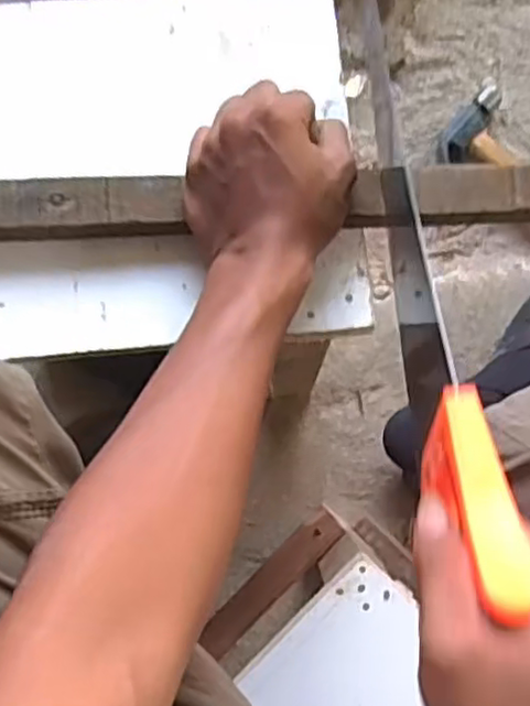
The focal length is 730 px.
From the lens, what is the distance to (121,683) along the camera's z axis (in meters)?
0.244

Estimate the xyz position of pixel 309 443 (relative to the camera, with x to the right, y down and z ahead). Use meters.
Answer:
(0.044, 0.091, 0.714)

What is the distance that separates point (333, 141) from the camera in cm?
44.5

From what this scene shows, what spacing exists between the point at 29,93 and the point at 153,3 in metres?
0.096

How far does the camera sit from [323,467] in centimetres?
71.4

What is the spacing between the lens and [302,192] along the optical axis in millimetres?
414

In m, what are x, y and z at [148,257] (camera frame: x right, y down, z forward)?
(-0.070, -0.055, 0.470)

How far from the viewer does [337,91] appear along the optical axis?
0.495 m

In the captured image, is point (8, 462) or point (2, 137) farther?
point (2, 137)

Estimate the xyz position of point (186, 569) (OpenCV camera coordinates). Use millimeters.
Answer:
(-32, 89, 293)

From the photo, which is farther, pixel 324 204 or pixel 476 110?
pixel 476 110

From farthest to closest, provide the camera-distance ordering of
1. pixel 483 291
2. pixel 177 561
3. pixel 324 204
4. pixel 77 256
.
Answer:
pixel 483 291 → pixel 77 256 → pixel 324 204 → pixel 177 561

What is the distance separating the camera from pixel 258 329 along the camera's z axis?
37.5cm

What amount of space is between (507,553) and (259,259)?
0.697 feet

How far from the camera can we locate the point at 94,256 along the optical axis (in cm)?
47.1

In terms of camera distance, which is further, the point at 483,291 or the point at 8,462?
the point at 483,291

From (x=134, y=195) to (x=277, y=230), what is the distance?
95 mm

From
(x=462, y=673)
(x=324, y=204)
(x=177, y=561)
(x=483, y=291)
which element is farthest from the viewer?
(x=483, y=291)

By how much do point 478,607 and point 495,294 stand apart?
0.516 meters

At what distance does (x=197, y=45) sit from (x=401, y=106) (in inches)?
12.48

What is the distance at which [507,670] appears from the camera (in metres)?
0.241

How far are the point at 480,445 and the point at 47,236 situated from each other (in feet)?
0.955

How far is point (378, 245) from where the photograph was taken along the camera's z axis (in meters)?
0.750
